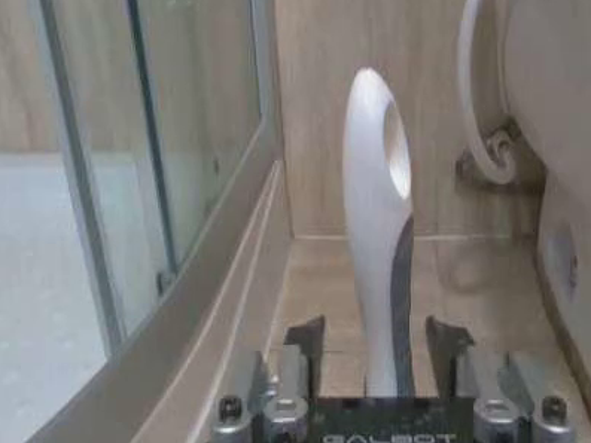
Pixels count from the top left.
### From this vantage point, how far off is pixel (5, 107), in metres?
0.932 metres

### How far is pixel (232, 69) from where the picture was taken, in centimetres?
67.5 centimetres

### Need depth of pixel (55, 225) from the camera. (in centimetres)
83.2 centimetres

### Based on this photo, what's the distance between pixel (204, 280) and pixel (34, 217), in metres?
0.440 metres

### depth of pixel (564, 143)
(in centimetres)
49.9 centimetres

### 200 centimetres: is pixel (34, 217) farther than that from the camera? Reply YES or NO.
NO

